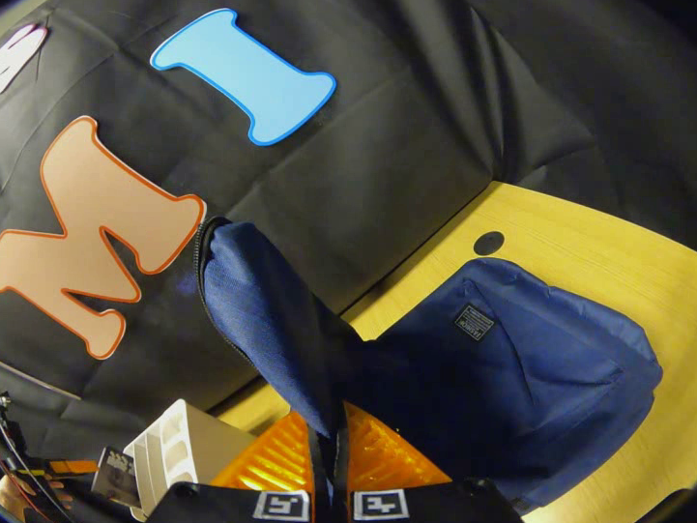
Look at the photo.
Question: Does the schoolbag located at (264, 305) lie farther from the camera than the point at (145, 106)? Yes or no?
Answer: no

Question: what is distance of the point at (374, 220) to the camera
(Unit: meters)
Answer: 0.444 m

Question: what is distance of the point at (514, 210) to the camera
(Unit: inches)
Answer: 17.6 in

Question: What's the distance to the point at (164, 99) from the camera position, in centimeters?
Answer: 30.1 cm

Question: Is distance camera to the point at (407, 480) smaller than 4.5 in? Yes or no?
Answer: yes

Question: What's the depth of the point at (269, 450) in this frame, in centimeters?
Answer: 9.1 cm

